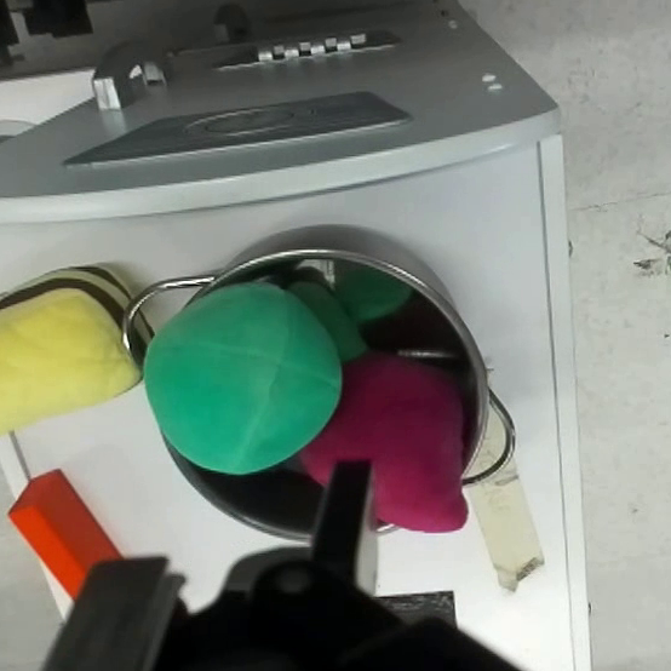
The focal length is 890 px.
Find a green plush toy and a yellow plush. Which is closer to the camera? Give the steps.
Green plush toy: pixel (245, 379), depth ≈ 27.4 cm
Yellow plush: pixel (18, 357), depth ≈ 31.5 cm
Depths: 27.4 < 31.5
Closer to the camera: green plush toy
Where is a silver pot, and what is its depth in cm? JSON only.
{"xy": [271, 497], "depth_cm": 35.2}
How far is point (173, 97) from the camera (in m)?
0.487
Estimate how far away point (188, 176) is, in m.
0.298
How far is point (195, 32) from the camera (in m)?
1.032
